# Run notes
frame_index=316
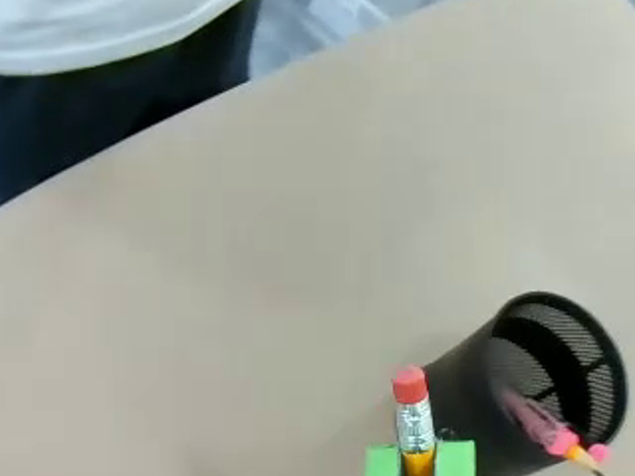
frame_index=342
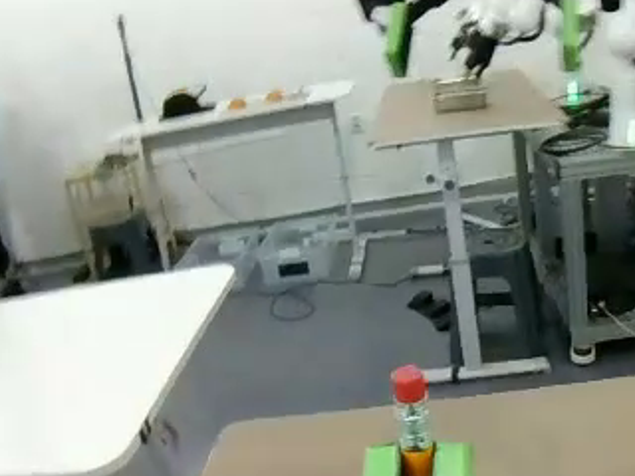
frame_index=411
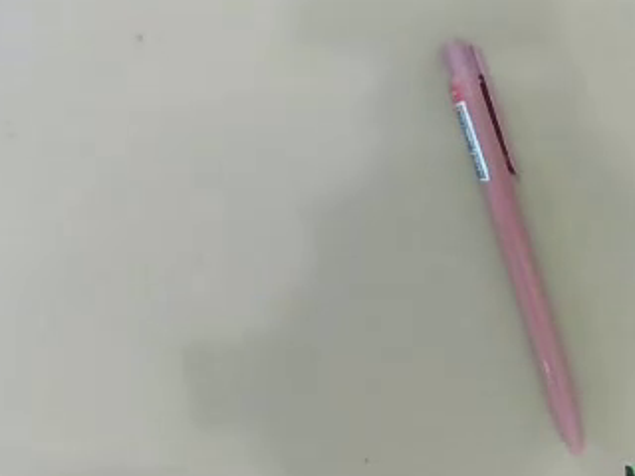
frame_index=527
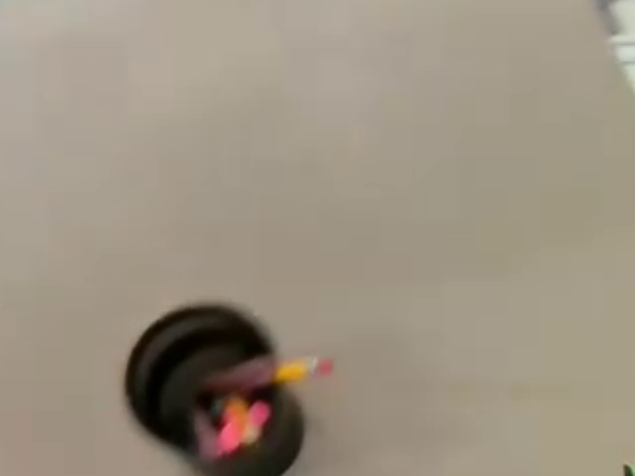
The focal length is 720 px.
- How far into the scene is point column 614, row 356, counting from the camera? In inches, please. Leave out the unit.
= 17.5
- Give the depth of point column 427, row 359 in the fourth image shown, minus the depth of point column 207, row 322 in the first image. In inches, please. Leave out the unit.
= 3.0
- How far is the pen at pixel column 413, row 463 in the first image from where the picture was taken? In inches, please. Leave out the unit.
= 5.4
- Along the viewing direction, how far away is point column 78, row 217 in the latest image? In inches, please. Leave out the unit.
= 21.4
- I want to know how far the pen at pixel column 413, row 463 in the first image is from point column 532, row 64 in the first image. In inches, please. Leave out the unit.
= 20.2
